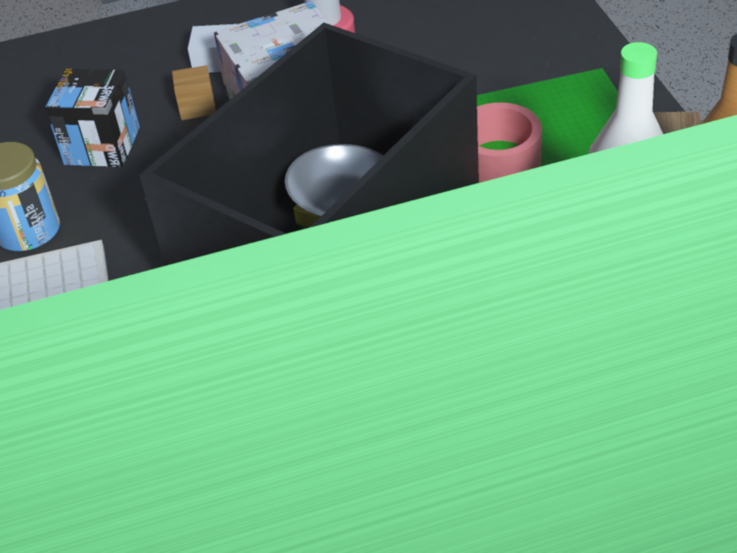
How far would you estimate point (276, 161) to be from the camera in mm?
1393

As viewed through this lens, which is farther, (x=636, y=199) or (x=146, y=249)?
(x=146, y=249)

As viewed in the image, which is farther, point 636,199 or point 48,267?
point 48,267

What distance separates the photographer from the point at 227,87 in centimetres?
156.2

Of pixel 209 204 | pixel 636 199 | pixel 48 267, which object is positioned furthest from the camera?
pixel 48 267

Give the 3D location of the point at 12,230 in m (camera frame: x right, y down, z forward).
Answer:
(-0.394, -0.051, 1.379)

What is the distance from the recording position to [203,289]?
0.666m

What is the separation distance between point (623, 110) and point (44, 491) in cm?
62.2

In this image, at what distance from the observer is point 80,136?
1.475 m

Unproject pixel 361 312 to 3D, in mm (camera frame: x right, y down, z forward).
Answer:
(-4, 21, 715)

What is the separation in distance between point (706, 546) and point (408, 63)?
0.592m

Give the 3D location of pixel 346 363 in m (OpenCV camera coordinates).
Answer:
(-0.013, 0.052, 0.741)

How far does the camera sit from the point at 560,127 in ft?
4.878

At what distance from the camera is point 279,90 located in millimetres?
1346

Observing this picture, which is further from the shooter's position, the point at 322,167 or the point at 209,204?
the point at 322,167

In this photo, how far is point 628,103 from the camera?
1098 mm

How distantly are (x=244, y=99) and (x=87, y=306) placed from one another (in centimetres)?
67.5

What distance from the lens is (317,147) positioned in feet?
4.765

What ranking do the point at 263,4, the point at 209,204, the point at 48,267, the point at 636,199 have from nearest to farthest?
the point at 636,199
the point at 209,204
the point at 48,267
the point at 263,4

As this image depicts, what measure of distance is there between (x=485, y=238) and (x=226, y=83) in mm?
921

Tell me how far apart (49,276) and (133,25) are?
50.3cm

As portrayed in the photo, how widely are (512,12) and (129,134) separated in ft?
1.761

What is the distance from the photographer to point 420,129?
48.60 inches
